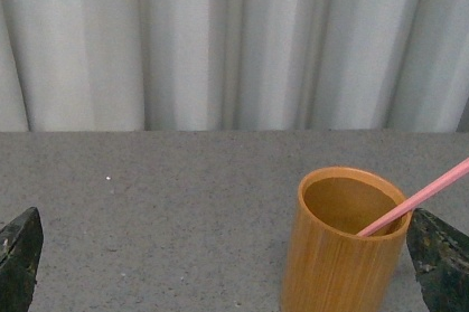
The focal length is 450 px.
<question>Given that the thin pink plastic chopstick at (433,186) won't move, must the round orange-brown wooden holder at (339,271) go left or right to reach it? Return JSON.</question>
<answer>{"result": "right"}</answer>
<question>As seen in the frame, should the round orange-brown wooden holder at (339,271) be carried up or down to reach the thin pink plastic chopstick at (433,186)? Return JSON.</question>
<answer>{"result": "up"}</answer>
